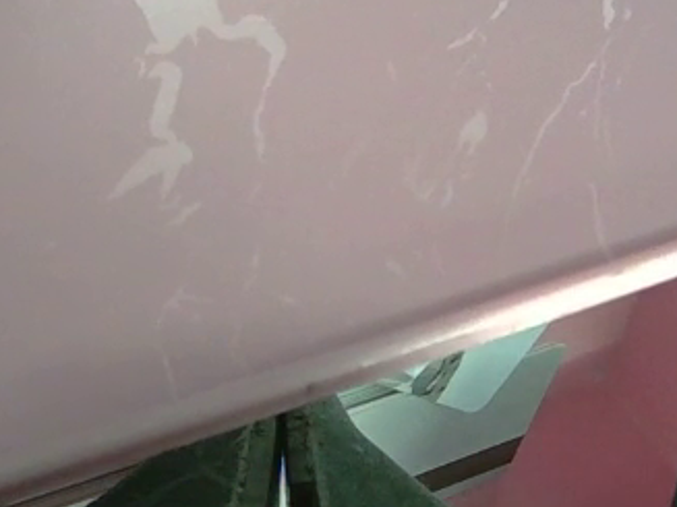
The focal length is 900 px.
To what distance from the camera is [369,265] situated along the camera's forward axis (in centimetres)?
7.3

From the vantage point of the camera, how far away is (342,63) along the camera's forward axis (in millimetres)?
90

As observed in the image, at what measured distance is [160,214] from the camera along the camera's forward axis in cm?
7.5

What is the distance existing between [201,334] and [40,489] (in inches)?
0.63

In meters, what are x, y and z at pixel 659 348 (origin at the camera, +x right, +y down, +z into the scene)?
(0.077, 0.023, 0.219)

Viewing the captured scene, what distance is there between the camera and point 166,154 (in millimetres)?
79

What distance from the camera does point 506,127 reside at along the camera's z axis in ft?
0.281

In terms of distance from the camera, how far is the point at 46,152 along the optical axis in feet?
0.254

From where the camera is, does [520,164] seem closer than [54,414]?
No

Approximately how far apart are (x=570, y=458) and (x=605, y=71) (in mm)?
152

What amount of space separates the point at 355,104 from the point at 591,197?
0.077 feet

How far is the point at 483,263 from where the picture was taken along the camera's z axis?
75 millimetres

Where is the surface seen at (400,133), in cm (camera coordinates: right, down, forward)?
(0.6, -1.1, 8.4)

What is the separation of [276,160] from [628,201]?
31 mm

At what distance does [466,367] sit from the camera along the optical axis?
16.8cm

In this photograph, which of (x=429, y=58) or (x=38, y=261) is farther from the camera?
(x=429, y=58)

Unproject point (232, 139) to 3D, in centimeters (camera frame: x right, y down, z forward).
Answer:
(-1.0, -1.0, 8.1)

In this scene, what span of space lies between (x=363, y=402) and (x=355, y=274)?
9.6 cm

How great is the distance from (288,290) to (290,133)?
0.018 metres

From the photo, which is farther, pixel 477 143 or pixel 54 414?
pixel 477 143

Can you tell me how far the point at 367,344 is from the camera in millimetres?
68
